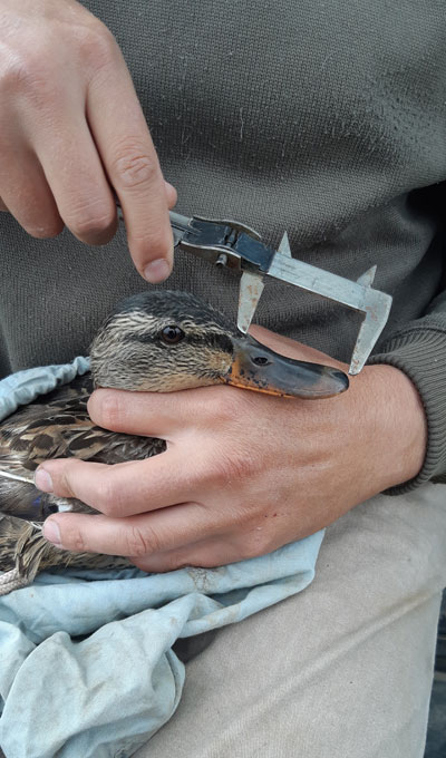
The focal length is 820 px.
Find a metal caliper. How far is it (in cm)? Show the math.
Position in the image: (285, 269)
Edges: (172, 222), (384, 324)
Size in the image = sqrt((384 - 172)**2 + (324 - 222)**2) = 235 px
Real size ~ 10.2 cm
Distance from the camera = focal length * real size / size in the image = 820 * 10.2 / 235 = 35.6 cm
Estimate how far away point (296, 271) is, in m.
0.35
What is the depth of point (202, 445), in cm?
39.1
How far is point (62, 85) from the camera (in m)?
0.31
